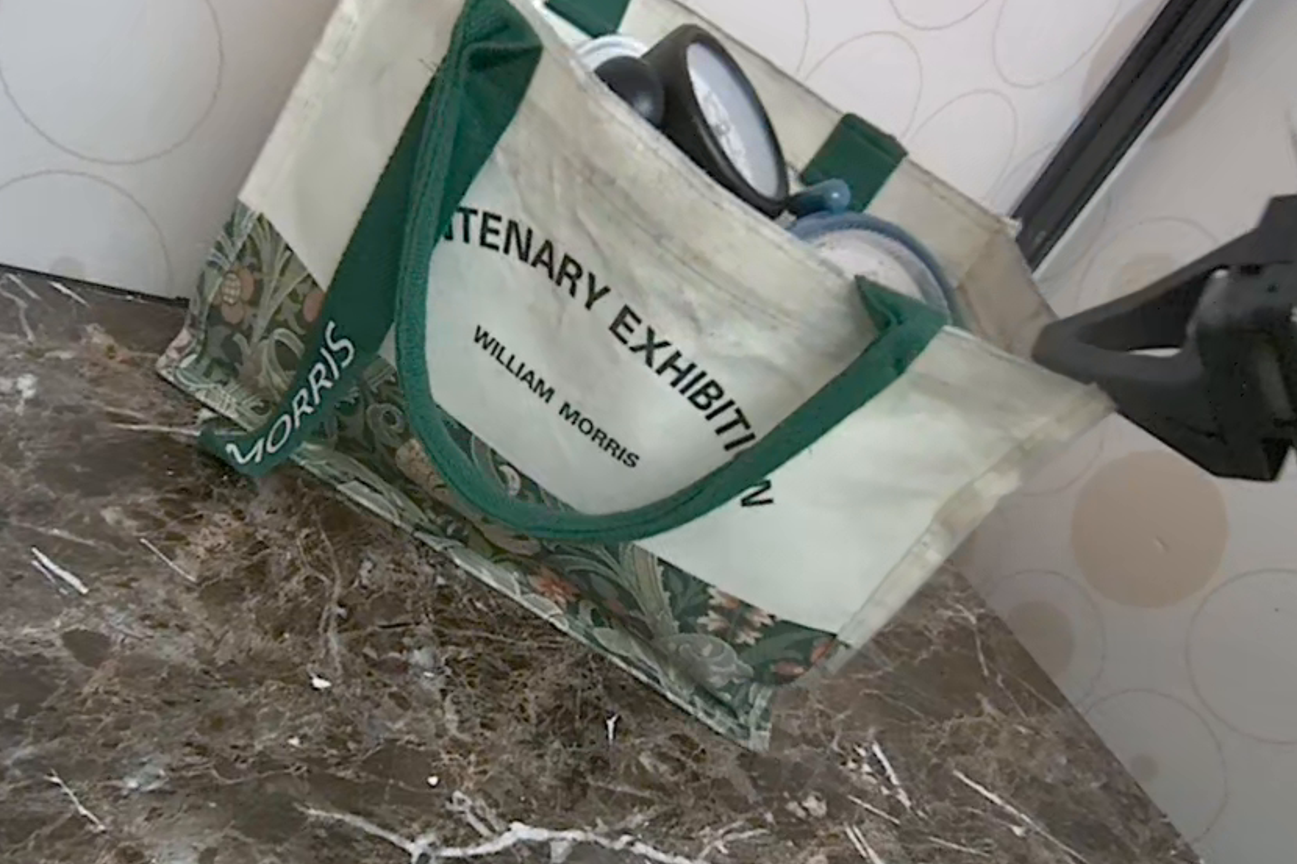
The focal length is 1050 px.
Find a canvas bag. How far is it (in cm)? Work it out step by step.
Position in the image: (697, 439)
Edge pixels: (277, 124), (970, 529)
Size in pixels = sqrt((970 - 277)^2 + (529 - 124)^2) = 803 px
True size: about 32.1 cm
Depth = focal length * true size / size in pixels = 1050 * 32.1 / 803 = 42.0 cm
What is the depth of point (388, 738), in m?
0.405
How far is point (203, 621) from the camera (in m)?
0.405
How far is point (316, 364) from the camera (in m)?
0.436
